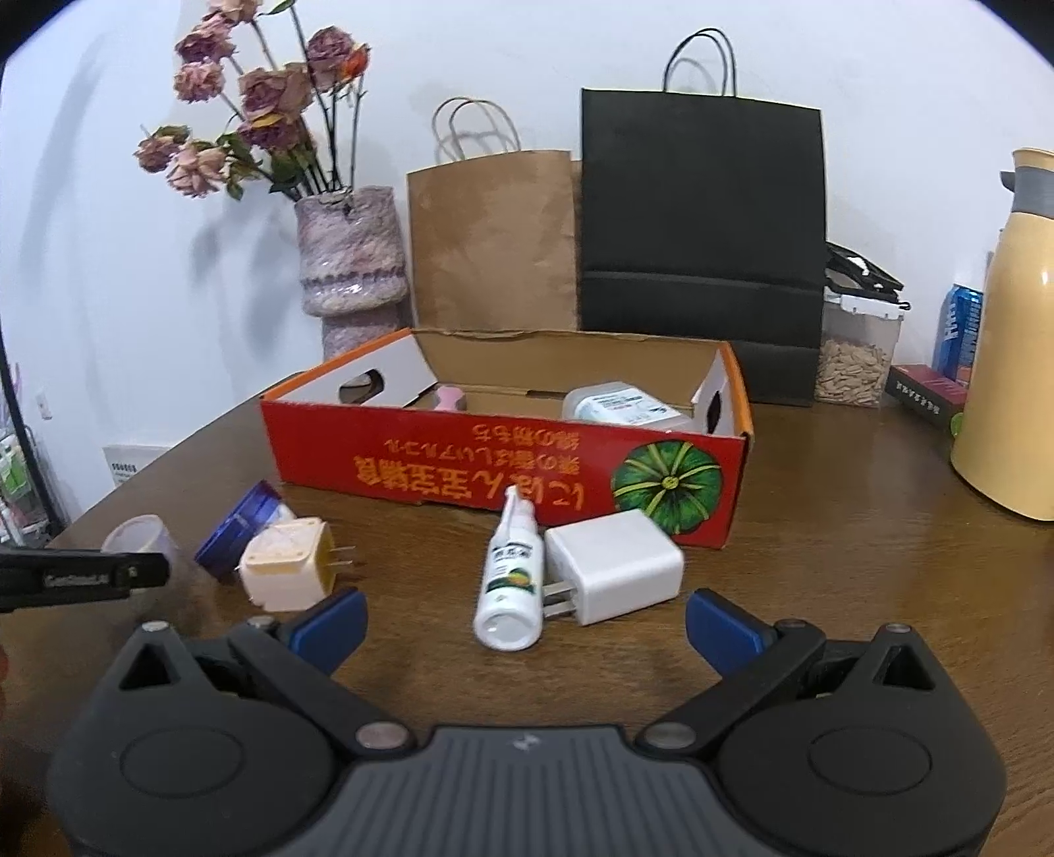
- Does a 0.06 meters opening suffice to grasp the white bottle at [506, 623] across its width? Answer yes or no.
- yes
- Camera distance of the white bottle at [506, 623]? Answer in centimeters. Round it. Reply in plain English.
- From the viewpoint of this photo, the white bottle at [506, 623] is 19 centimeters away.
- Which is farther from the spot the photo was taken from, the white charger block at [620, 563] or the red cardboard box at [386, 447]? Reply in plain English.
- Looking at the white charger block at [620, 563] and the red cardboard box at [386, 447], the one further back is the red cardboard box.
